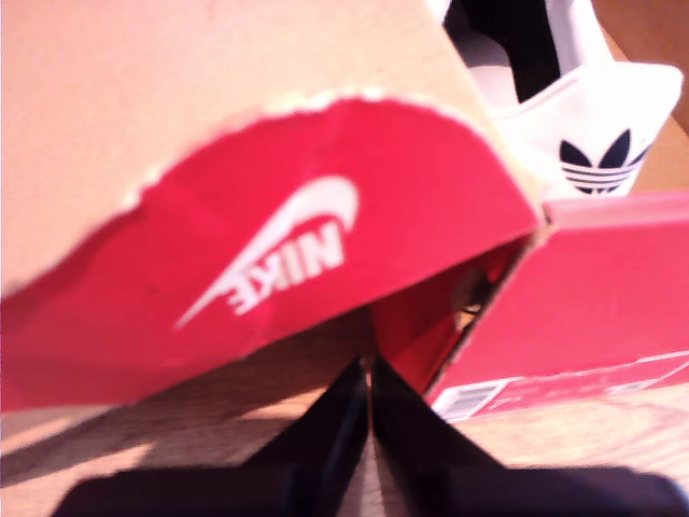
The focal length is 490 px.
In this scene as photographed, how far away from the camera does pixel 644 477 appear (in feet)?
0.182

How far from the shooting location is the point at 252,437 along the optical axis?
0.160 metres

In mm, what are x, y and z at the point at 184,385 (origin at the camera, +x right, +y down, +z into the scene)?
(-59, 40, 167)

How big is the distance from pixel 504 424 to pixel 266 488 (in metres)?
0.133

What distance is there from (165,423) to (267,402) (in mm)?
33

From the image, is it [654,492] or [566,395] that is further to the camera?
[566,395]

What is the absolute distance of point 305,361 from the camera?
17.8 centimetres

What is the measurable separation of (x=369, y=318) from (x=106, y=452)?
99mm

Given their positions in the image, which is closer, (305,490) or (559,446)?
(305,490)

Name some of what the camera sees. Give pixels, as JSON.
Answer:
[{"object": "dark trefoil logo", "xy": [598, 163]}]

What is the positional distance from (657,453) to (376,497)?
102 millimetres

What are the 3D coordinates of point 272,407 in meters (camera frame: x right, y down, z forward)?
(-0.029, 0.048, 0.167)

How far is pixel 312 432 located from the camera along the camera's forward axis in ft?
0.296

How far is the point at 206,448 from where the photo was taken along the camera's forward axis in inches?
6.16

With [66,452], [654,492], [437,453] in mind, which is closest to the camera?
[654,492]

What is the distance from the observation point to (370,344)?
18.5 centimetres

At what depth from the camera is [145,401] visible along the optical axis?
162 mm

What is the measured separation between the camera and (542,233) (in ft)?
0.239
